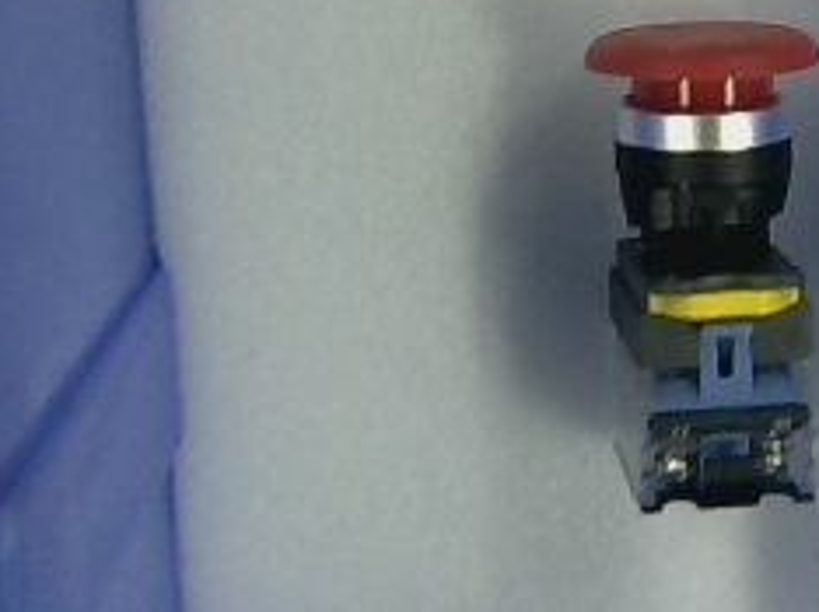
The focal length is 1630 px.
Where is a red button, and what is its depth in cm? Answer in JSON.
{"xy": [691, 68], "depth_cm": 26.5}
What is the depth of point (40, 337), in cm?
21.6
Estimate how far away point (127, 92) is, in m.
0.278
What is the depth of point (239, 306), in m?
0.297
